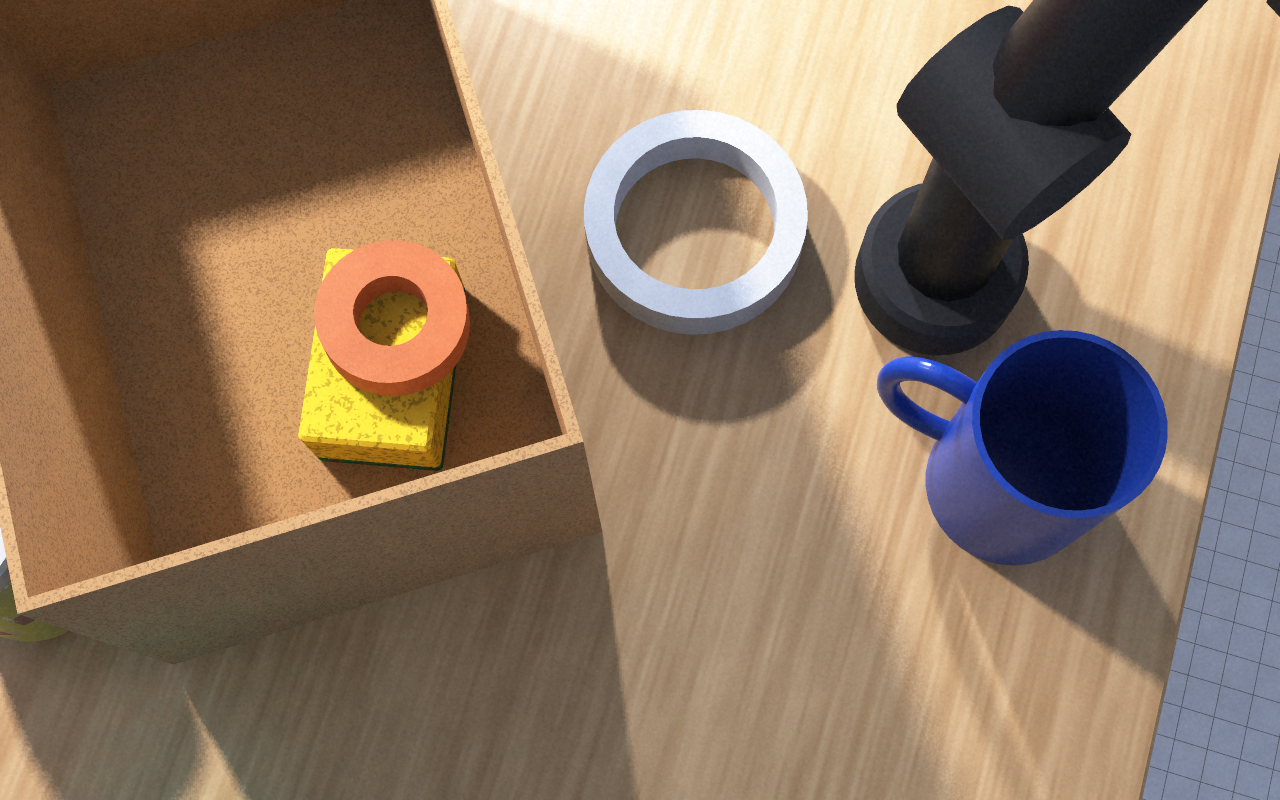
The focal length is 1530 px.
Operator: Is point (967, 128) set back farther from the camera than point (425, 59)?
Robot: Nope.
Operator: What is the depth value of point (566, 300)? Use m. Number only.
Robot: 0.724
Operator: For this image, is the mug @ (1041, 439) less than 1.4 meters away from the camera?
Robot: Yep.
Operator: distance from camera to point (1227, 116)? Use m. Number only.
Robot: 0.744
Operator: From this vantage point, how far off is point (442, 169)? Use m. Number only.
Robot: 0.740
